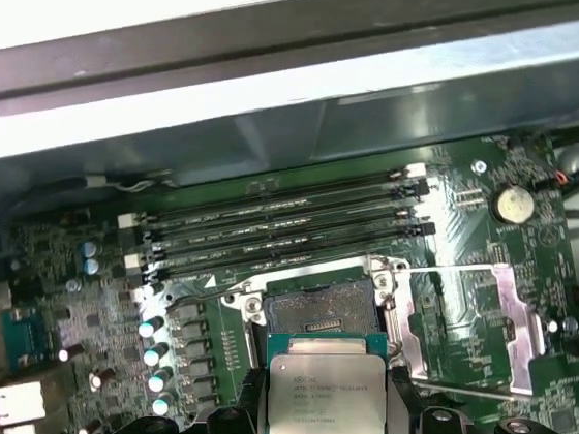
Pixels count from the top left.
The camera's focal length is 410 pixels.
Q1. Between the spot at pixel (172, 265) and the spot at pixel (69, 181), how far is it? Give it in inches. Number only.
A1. 2.7

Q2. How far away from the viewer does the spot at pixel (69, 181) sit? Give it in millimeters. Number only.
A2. 173

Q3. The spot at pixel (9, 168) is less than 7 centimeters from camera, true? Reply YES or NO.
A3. NO.

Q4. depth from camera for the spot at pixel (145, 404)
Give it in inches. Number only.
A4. 8.8

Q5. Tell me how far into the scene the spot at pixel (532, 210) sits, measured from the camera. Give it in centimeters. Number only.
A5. 21.6

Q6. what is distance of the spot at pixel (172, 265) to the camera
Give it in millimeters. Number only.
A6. 221

